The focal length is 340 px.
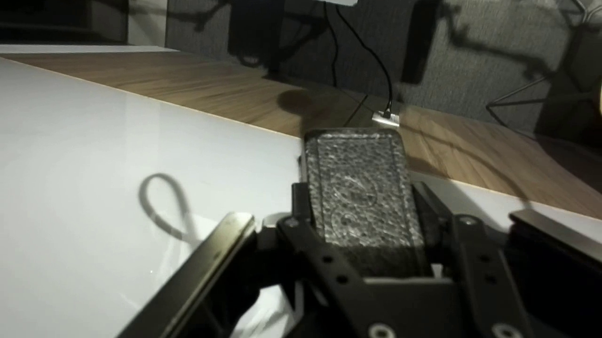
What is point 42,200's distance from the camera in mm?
360

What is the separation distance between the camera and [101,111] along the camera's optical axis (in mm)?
644

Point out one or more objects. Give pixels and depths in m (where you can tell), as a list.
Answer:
- black cable (390, 91)
- dark textured block (360, 165): 0.163 m
- wood-grain panel (211, 88): 0.987 m
- power socket (385, 121)

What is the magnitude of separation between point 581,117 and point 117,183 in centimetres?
162.7

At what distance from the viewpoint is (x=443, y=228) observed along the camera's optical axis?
5.16 inches

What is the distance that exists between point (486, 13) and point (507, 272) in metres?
1.540

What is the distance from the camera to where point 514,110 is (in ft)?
4.622

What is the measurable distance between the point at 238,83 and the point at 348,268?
3.672 ft

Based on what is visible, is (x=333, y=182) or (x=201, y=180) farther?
(x=201, y=180)

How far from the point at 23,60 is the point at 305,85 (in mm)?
894

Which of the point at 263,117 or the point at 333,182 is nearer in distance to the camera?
the point at 333,182

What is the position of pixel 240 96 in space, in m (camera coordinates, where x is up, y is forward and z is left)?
(0.205, 0.969, 0.169)

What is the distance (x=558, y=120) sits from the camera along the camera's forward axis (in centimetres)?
137.4

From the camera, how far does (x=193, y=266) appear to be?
98mm

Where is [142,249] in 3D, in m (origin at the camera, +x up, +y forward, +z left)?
(-0.075, 0.322, 0.148)

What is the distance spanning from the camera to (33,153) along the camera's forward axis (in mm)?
449

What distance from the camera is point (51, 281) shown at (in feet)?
0.879

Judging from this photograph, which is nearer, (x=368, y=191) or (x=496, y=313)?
(x=496, y=313)
